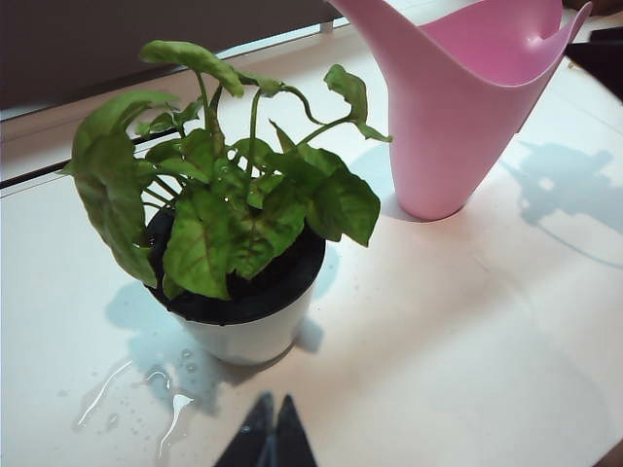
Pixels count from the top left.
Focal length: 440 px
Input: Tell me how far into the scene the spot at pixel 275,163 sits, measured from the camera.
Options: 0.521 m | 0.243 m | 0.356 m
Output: 0.243 m
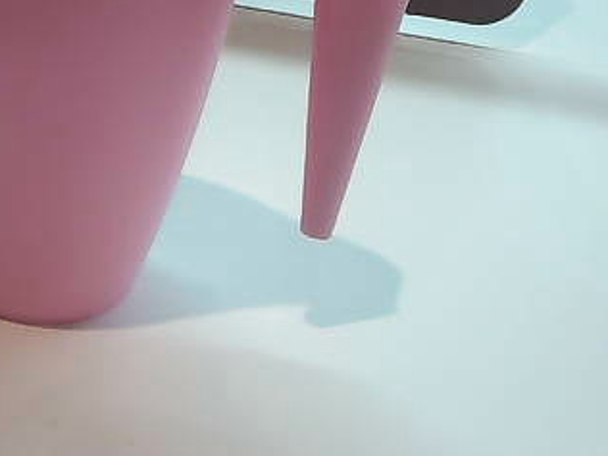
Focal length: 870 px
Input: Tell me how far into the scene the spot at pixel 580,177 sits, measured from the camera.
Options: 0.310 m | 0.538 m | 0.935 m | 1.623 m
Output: 0.538 m
